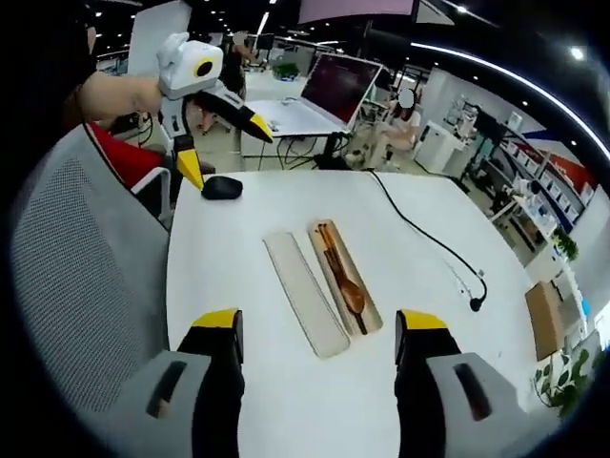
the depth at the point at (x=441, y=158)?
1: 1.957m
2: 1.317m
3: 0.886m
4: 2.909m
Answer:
4
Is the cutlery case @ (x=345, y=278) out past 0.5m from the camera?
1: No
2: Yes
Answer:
1
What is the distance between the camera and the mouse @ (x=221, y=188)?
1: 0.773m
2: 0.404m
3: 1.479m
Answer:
2
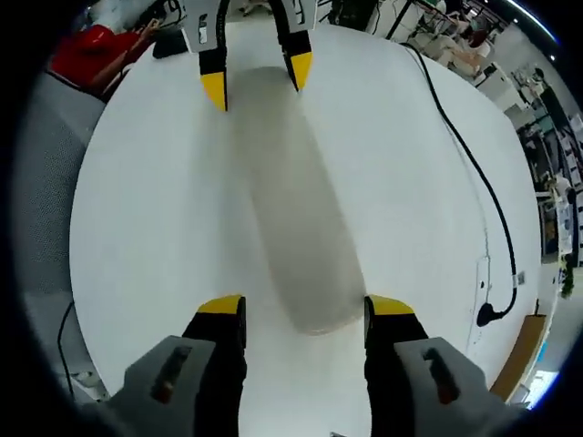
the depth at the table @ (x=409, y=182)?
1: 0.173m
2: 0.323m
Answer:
1
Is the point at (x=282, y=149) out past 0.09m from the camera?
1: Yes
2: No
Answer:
1
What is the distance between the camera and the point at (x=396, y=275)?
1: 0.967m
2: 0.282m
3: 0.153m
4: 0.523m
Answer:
3
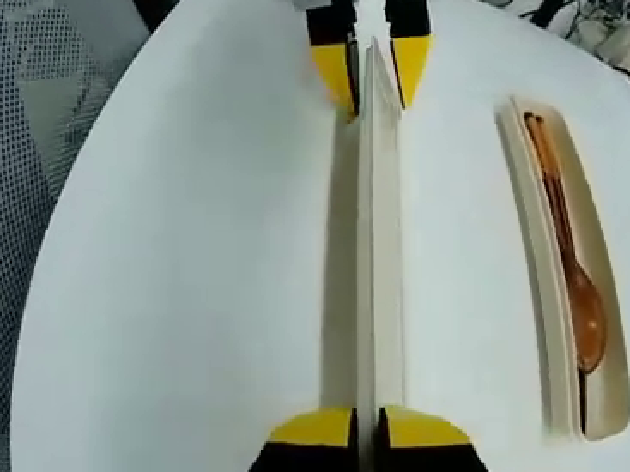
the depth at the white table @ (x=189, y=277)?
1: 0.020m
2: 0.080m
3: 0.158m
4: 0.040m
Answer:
3
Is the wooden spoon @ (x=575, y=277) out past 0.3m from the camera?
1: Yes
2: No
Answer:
2
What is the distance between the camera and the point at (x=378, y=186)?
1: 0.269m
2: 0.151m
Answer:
2
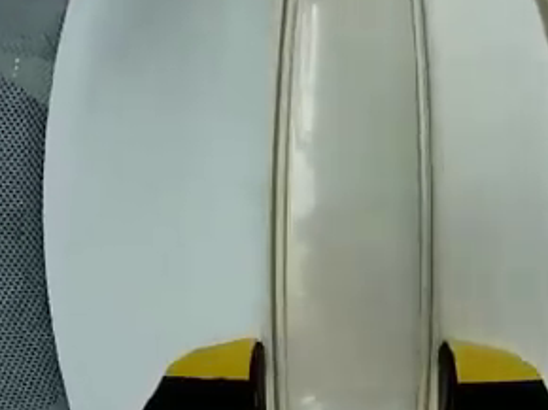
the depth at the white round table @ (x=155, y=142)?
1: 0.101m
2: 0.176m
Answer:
2
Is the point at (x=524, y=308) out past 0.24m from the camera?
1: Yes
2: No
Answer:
2
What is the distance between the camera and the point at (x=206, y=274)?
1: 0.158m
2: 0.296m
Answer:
1
